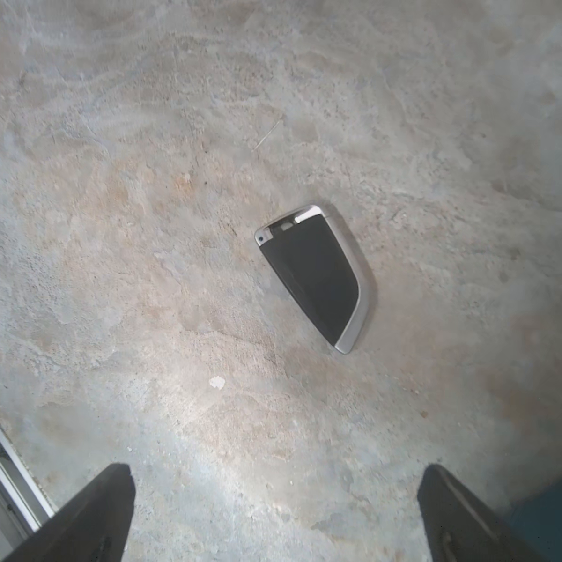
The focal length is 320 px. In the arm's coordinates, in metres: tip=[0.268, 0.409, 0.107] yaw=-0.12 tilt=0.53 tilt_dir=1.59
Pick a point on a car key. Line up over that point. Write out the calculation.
Car key: at (315, 277)
Going straight down, the gripper lands at: (288, 396)
Error right in the picture ≈ 0.015 m
Error up in the picture ≈ 0.062 m
Picture right, in the arm's axes = (cos(yaw), sin(yaw)) = (cos(-0.12), sin(-0.12)) = (0.993, -0.120)
Picture up, in the arm's axes = (-sin(yaw), cos(yaw)) = (0.120, 0.993)
Move = error right · picture right + error up · picture up = 0.015 · (0.993, -0.120) + 0.062 · (0.120, 0.993) = (0.022, 0.060) m
Goal = tip + move = (0.268, 0.409) + (0.022, 0.060) = (0.290, 0.469) m
Length of the move = √(0.022² + 0.060²) = 0.064 m
Lined up before the move (within 0.02 m)? 0.064 ≥ 0.02, so no
